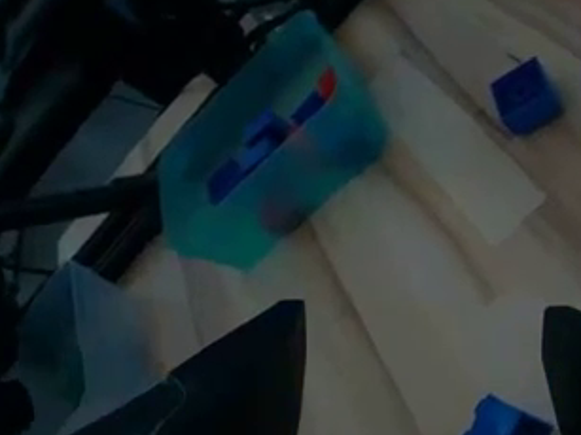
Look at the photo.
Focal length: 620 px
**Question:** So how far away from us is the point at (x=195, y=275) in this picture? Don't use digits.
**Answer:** twenty-two inches

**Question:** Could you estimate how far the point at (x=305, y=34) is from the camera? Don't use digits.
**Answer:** nineteen inches

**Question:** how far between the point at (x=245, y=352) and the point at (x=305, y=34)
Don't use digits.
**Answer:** seventeen inches

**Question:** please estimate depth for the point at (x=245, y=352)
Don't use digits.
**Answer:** three inches

